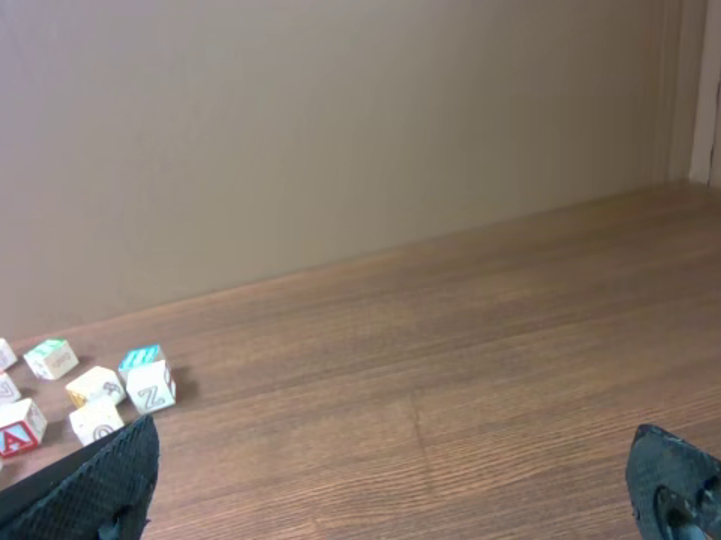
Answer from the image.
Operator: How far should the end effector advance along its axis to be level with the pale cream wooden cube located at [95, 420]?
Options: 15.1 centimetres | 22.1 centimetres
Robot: 22.1 centimetres
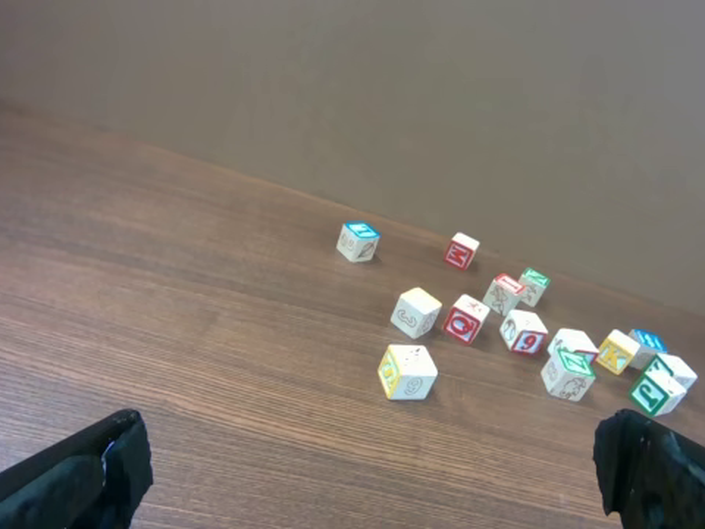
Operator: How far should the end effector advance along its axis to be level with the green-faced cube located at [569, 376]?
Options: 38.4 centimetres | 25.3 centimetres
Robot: 25.3 centimetres
